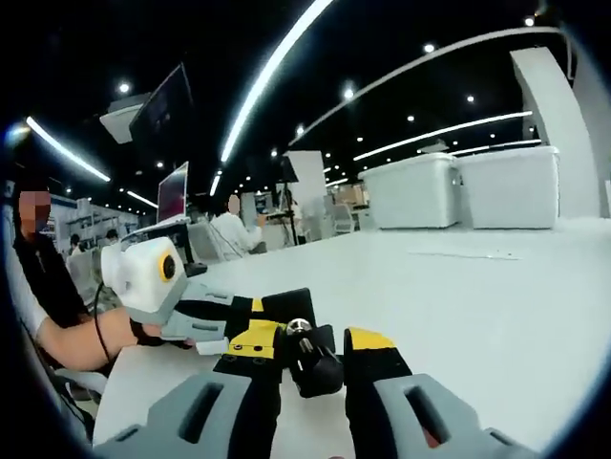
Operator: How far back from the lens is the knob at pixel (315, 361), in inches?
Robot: It's about 3.6 in away.
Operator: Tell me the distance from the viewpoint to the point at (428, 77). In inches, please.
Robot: Maybe 91.7 in.
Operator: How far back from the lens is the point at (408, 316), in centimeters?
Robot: I'd say 19.1 cm.
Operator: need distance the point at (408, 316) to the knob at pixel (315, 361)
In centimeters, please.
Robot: The distance is about 14.6 cm.
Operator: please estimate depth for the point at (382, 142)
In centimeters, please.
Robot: That's 474.9 cm.
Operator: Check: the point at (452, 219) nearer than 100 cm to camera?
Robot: yes
